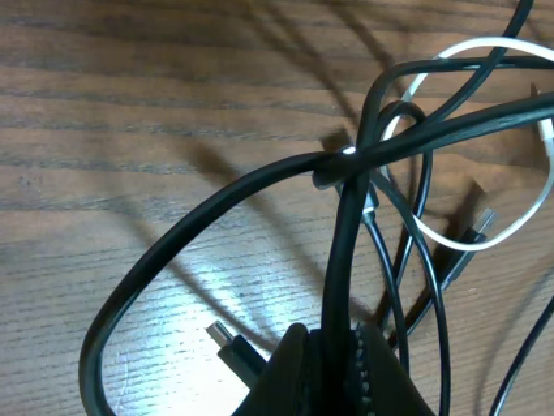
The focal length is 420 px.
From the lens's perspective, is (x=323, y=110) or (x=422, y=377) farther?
(x=422, y=377)

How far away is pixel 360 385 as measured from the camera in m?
0.071

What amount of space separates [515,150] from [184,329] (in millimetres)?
175

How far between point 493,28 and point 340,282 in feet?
0.519

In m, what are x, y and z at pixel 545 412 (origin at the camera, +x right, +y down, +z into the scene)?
(0.167, 0.128, 0.244)

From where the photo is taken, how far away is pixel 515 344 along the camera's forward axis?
225mm

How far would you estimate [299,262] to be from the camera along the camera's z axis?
7.27 inches

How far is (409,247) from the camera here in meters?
0.192

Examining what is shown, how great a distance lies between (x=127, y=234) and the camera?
16.7cm

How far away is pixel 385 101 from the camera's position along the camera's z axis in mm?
174

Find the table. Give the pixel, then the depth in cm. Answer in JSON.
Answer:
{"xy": [197, 283], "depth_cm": 17.7}

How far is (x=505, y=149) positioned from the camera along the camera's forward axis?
0.195 m

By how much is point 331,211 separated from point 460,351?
11.2cm

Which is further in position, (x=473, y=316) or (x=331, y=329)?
(x=473, y=316)

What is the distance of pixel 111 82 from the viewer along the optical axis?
0.154 m

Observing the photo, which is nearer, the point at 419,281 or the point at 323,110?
the point at 323,110

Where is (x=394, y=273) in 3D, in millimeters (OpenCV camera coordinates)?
(55, 30, 193)

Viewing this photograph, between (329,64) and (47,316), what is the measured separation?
5.60 inches
